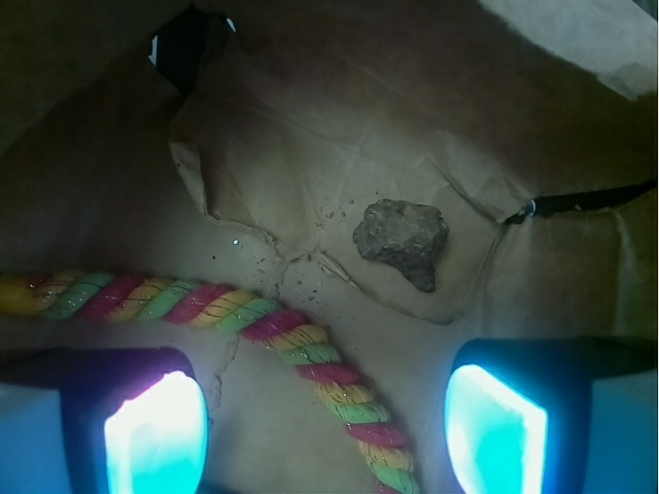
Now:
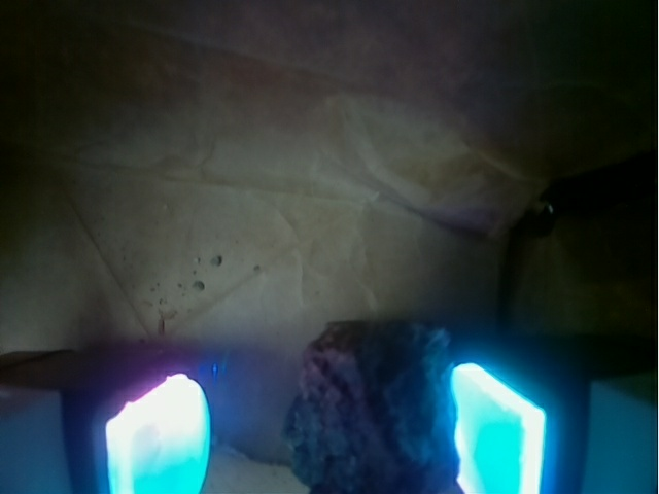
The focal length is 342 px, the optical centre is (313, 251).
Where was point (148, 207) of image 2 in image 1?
[330, 160]
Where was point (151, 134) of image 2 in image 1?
[341, 121]
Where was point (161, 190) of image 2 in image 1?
[338, 153]
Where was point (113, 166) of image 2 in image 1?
[316, 133]
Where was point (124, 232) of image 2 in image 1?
[316, 169]
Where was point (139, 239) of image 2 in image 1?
[322, 175]
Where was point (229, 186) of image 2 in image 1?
[372, 160]
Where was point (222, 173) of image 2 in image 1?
[371, 152]
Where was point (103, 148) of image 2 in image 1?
[313, 122]
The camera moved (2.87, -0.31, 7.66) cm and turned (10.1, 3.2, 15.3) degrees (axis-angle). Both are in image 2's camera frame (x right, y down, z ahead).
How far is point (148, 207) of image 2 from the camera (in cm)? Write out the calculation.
Same point in image 1: (330, 160)
Lens distortion: small
Without the rotation = (330, 160) rotated by (-10.1, -3.2, -15.3) degrees = (295, 223)
Disparity in x = 295 - 148 = 147 px
Pixels from centre = 295 - 313 = -18 px
Depth = (focal length × move right - pixels from centre × move ahead) / disparity = (342 × 2.87 - (-18) × 7.66) / 147 = (981.54 - (-137.88)) / 147 = 1119.42 / 147 = 7.6 cm
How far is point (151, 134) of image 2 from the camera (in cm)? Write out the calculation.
Same point in image 1: (341, 121)
Lens distortion: small
Without the rotation = (341, 121) rotated by (-10.1, -3.2, -15.3) degrees = (295, 186)
Disparity in x = 295 - 151 = 144 px
Pixels from centre = 295 - 313 = -18 px
Depth = (focal length × move right - pixels from centre × move ahead) / disparity = (342 × 2.87 - (-18) × 7.66) / 144 = (981.54 - (-137.88)) / 144 = 1119.42 / 144 = 7.8 cm
